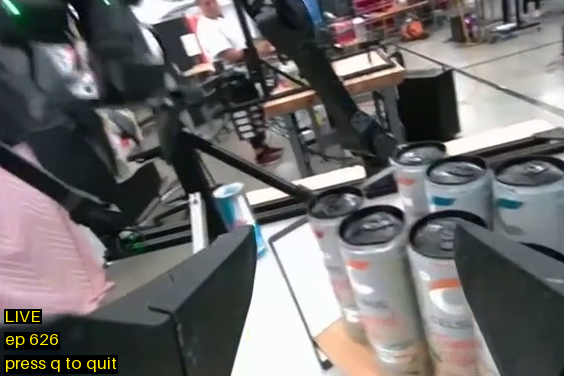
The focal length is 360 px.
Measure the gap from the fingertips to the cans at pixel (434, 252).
About 5.4 inches
